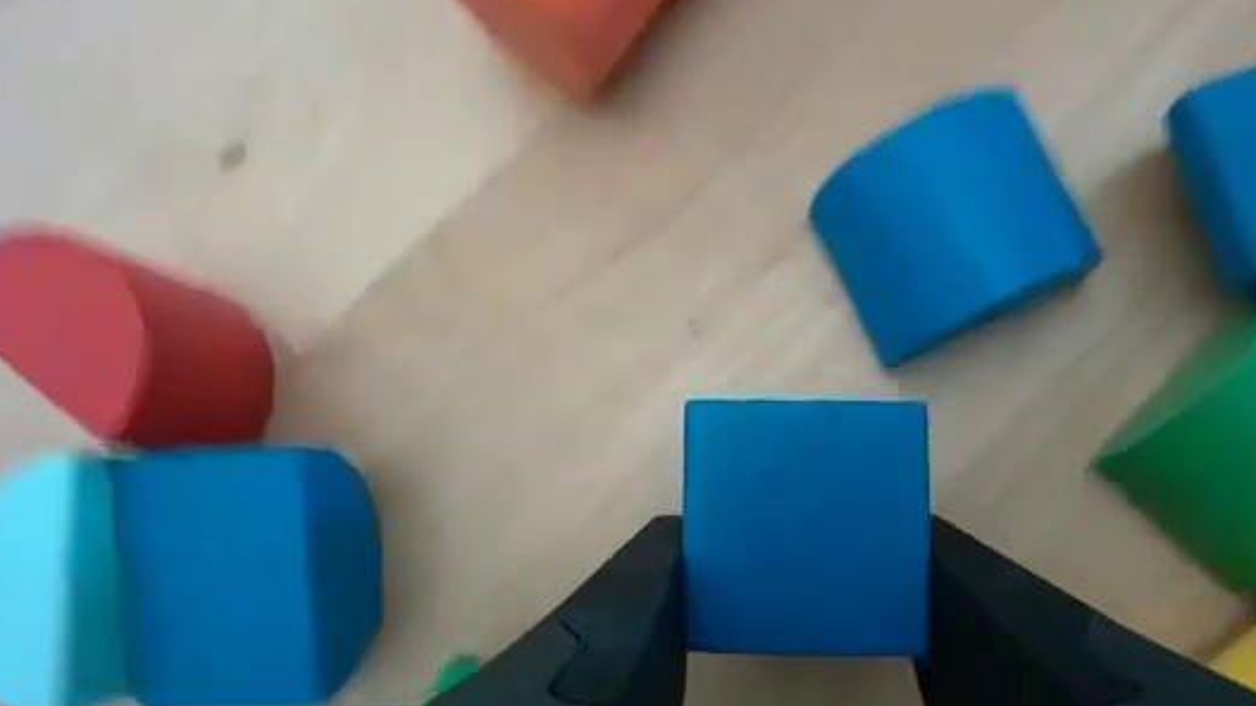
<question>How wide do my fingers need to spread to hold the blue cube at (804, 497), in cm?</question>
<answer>I'd estimate 2.9 cm.</answer>
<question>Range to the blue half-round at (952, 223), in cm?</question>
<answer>About 11.1 cm.</answer>
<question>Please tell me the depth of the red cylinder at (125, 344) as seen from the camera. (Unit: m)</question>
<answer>It's roughly 0.107 m from the lens.</answer>
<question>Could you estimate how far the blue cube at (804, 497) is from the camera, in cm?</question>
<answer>The blue cube at (804, 497) sits about 9.2 cm away.</answer>
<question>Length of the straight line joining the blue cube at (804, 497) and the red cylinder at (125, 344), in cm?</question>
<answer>Best guess: 9.6 cm.</answer>
